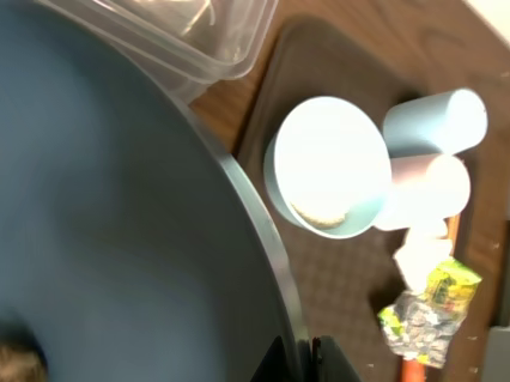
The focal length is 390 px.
[request] With the gripper opened to 3.6 cm, will the pale pink cup seen at column 430, row 189 fit between the fingers?
[reply] No.
[request] What's the depth of the pale pink cup seen at column 430, row 189 in this frame? Measure in centimeters. Leave out the unit.
[reply] 33.7
